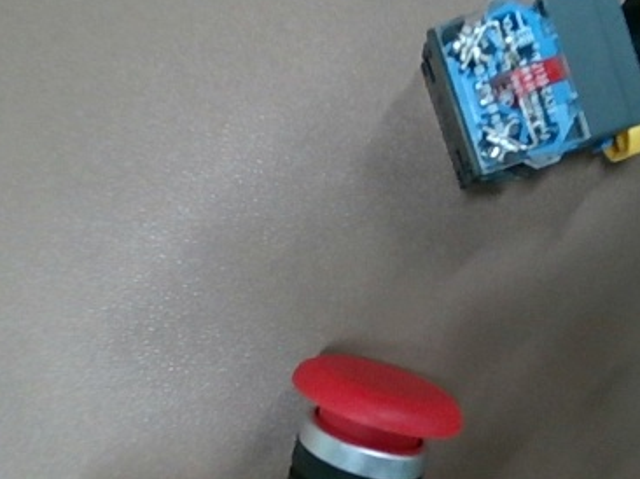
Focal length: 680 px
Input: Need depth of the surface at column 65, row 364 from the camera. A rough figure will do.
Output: 17 cm
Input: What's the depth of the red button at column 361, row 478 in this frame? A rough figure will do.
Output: 14 cm
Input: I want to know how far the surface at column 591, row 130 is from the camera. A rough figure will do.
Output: 14 cm
